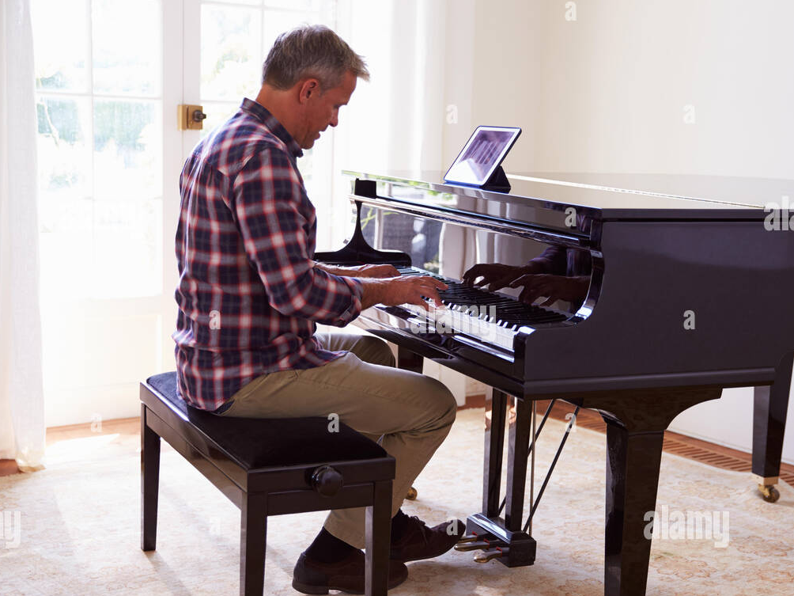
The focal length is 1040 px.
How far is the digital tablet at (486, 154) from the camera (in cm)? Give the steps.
Endpoints: (443, 181), (520, 128)
Actual size ≈ 24.7 cm
Size in pixels = √((520 − 443)² + (181 − 128)²) = 93 px
Distance from the camera = focal length × actual size ÷ size in pixels = 1040 × 24.7 ÷ 93 = 276.2 cm
